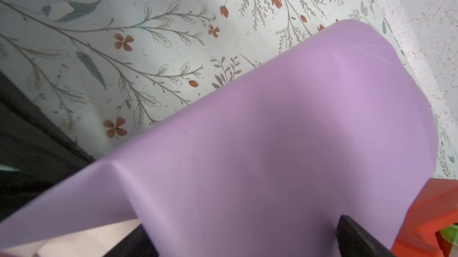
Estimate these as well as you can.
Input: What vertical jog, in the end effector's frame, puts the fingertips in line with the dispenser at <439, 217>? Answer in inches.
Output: It's 3.1 in down.
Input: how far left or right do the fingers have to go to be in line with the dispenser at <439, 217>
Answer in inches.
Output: It's 7.8 in right.
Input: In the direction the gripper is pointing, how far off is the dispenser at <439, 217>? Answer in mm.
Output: The dispenser at <439, 217> is 67 mm ahead.
